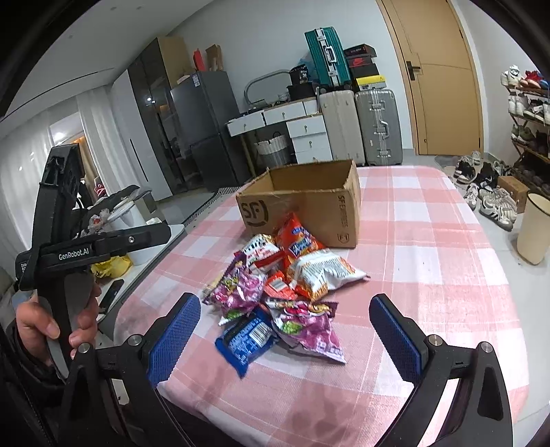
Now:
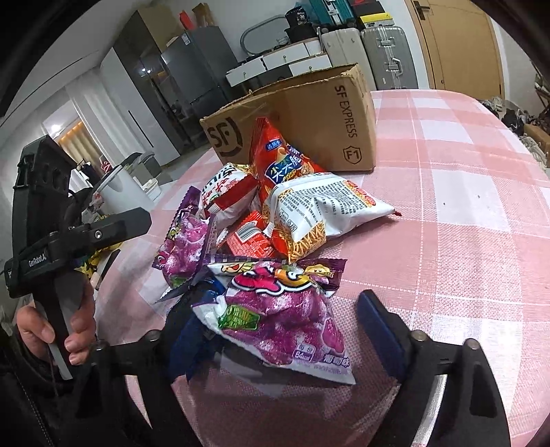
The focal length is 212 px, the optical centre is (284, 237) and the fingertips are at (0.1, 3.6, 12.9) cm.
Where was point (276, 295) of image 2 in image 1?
[309, 317]
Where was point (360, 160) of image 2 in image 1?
[348, 241]
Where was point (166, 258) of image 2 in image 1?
[225, 297]
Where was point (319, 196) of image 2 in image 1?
[325, 268]
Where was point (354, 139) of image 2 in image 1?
[345, 228]
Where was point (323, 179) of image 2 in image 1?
[326, 256]
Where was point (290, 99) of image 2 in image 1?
[308, 199]
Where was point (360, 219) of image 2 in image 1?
[346, 281]
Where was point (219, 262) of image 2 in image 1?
[272, 301]
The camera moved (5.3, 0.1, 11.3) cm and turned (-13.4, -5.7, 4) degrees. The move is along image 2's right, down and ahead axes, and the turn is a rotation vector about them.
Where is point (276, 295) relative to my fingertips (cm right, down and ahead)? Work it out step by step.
Match in image 1: (309, 317)
Lens distortion: small
Without the rotation = (309, 317) rotated by (13.4, 5.7, -4) degrees = (332, 262)
Disparity in x = 332 - 276 = 56 px
Pixels from centre = 332 - 284 = 48 px
Depth = (focal length * move right - pixels from centre * move ahead) / disparity = (212 * 5.3 - 48 * 11.3) / 56 = (1123.6 - 542.4) / 56 = 581.2 / 56 = 10.4 cm
Right of the camera = (x - centre x) * depth / focal length = (276 - 284) * 10.4 / 212 = -0.4 cm
Down from the camera = (y - centre y) * depth / focal length = (295 - 237) * 10.4 / 212 = 2.8 cm
From the fingertips = (right, down, depth) - fingertips = (-0.4, 2.8, 10.4) - (0.1, 3.6, 12.9) = (-0.5, -0.8, -2.5) cm
Would the fingertips close on that exact spot? maybe
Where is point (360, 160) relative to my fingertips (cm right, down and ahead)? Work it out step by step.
Match in image 1: (348, 241)
Lens distortion: too large to triangulate
Depth ~ 19.7 cm
Right of the camera ~ 7.8 cm
Down from the camera ~ -8.0 cm
From the fingertips = (right, down, depth) - fingertips = (7.8, -8.0, 19.7) - (0.1, 3.6, 12.9) = (7.7, -11.6, 6.8) cm
Would the fingertips close on that exact spot? no
